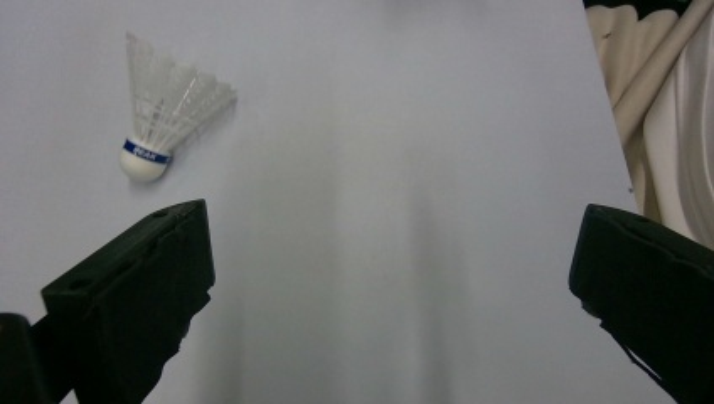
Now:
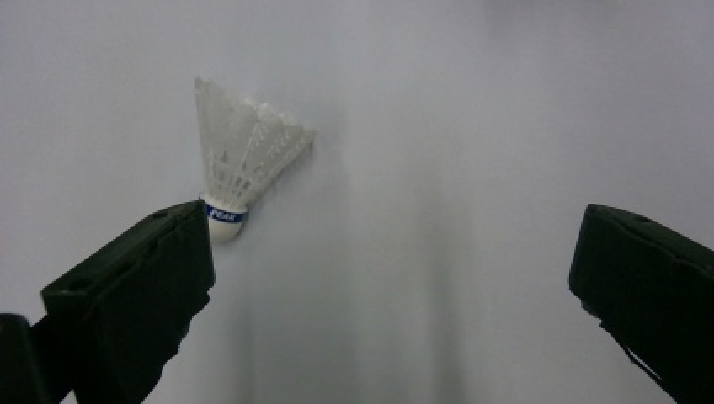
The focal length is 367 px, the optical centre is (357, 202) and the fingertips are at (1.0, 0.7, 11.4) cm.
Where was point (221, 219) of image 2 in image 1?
[143, 157]
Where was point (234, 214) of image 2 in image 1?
[156, 154]
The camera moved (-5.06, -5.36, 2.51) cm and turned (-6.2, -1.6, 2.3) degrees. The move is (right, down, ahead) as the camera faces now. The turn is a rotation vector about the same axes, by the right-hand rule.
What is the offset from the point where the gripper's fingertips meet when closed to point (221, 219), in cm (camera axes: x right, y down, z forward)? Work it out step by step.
In image 1: (143, 157)
Lens distortion: small
Corrected for the turn = (143, 157) rotated by (6.2, 1.6, -2.3) degrees = (150, 126)
Disparity in y = 126 − 219 = -93 px
Pixels from centre = 126 − 202 = -76 px
Depth = (focal length × move down − pixels from centre × move ahead) ÷ disparity = (367 × (-5.36) − (-76) × 2.51) ÷ (-93) = (-1967.12 − (-190.76)) ÷ (-93) = -1776.36 ÷ (-93) = 19.1 cm
Right of the camera = (x − centre x) × depth ÷ focal length = (221 − 357) × 19.1 ÷ 367 = -7.1 cm
Down from the camera = (y − centre y) × depth ÷ focal length = (219 − 202) × 19.1 ÷ 367 = 0.9 cm
From the fingertips = (right, down, depth) − fingertips = (-7.1, 0.9, 19.1) − (1.0, 0.7, 11.4) = (-8.1, 0.2, 7.7) cm
Would the fingertips close on that exact spot? no
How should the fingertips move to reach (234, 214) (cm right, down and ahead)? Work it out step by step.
In image 1: (156, 154)
Lens distortion: small
Corrected for the turn = (156, 154) rotated by (6.2, 1.6, -2.3) degrees = (163, 122)
Disparity in y = 122 − 214 = -92 px
Pixels from centre = 122 − 202 = -80 px
Depth = (focal length × move down − pixels from centre × move ahead) ÷ disparity = (367 × (-5.36) − (-80) × 2.51) ÷ (-92) = (-1967.12 − (-200.8)) ÷ (-92) = -1766.32 ÷ (-92) = 19.2 cm
Right of the camera = (x − centre x) × depth ÷ focal length = (234 − 357) × 19.2 ÷ 367 = -6.4 cm
Down from the camera = (y − centre y) × depth ÷ focal length = (214 − 202) × 19.2 ÷ 367 = 0.6 cm
From the fingertips = (right, down, depth) − fingertips = (-6.4, 0.6, 19.2) − (1.0, 0.7, 11.4) = (-7.4, -0.1, 7.8) cm
Would the fingertips close on that exact spot? no
